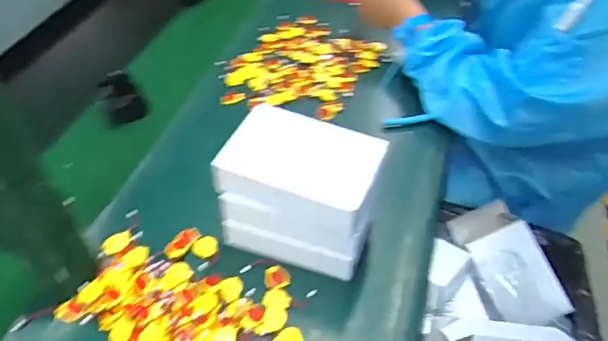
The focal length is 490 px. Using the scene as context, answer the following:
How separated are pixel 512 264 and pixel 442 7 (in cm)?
57.1

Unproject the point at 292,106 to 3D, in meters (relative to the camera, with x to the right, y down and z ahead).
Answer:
(-0.017, -0.090, 0.683)

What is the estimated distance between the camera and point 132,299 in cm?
45.5

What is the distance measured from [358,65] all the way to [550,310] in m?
0.435

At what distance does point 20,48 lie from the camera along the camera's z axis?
2.523 ft

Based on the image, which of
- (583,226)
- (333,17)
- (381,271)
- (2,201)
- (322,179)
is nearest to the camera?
(2,201)

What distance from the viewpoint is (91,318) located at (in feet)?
1.463

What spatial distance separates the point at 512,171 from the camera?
81.9 cm

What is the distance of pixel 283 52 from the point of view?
2.521 feet

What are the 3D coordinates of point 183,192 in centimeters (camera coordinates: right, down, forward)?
(-14.2, 2.6, 57.1)

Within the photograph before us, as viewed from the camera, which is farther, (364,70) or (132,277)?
(364,70)

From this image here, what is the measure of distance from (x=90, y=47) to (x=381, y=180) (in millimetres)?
553

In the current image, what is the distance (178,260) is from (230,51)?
1.277 ft

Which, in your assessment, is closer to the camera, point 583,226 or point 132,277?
point 132,277

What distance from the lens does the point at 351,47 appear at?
31.07 inches

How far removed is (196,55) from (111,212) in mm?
317

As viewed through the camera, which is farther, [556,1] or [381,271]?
[556,1]

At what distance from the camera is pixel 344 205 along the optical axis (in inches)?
16.05

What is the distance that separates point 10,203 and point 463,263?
53.1 centimetres

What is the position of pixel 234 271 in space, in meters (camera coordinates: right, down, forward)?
(-0.071, 0.104, 0.496)

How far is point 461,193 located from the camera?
84.3 cm

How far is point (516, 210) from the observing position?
849 mm

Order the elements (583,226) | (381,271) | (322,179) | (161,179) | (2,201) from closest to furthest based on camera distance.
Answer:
(2,201) → (322,179) → (381,271) → (161,179) → (583,226)
